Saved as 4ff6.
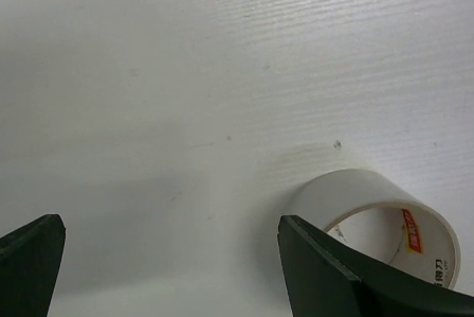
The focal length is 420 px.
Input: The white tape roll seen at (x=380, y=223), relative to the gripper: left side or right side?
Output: right
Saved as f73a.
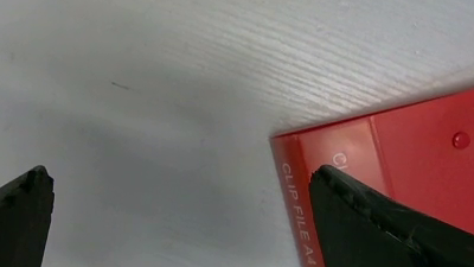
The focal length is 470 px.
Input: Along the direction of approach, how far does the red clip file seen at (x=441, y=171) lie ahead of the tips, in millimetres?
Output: 36 mm
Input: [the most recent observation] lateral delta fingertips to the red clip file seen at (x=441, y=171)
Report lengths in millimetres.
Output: right: 120 mm
